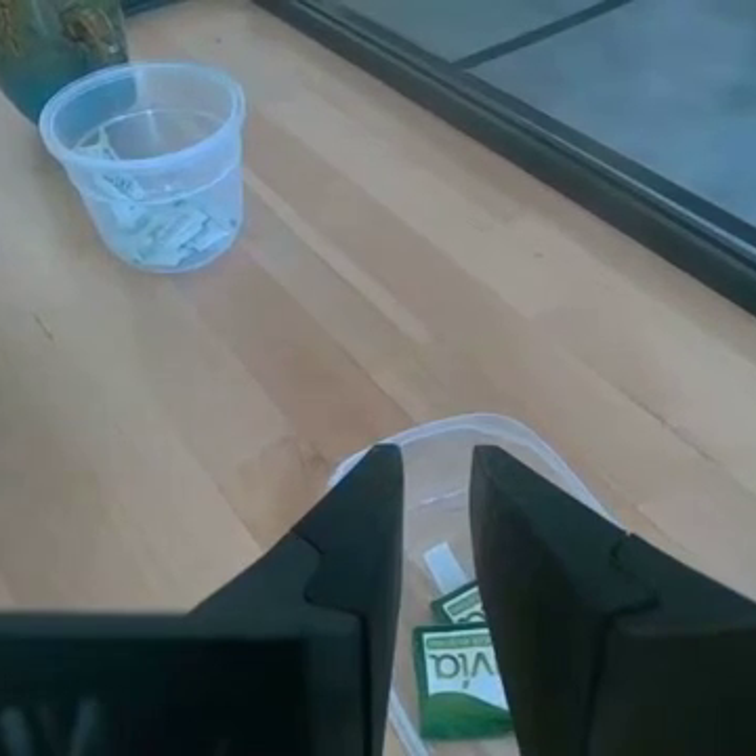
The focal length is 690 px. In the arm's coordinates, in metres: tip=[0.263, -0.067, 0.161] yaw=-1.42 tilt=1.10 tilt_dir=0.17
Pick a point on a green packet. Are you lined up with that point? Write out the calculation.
Green packet: at (460, 677)
Spot straight below the gripper: below the picture
Offset right in the picture: about 0.019 m
Offset up in the picture: about 0.028 m
Picture right, in the arm's axes = (cos(yaw), sin(yaw)) = (cos(-1.42), sin(-1.42)) = (0.150, -0.989)
Picture up, in the arm's axes = (-sin(yaw), cos(yaw)) = (0.989, 0.150)
Move = offset right * picture right + offset up * picture up = 0.019 * (0.150, -0.989) + 0.028 * (0.989, 0.150) = (0.031, -0.015) m
Target = tip + move = (0.263, -0.067) + (0.031, -0.015) = (0.294, -0.082) m
Length of the move = sqrt(0.031^2 + (-0.015)^2) = 0.034 m
Lined up (within 0.02 m)? 0.034 >= 0.02, so no
